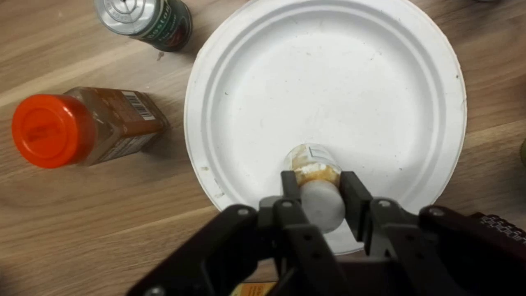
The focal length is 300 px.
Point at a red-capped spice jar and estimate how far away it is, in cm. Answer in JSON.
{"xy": [49, 131], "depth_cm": 17.2}
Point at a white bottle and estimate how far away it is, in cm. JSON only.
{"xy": [316, 158], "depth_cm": 18.4}
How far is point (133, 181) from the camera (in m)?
0.289
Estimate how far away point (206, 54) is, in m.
0.241
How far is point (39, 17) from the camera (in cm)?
27.7
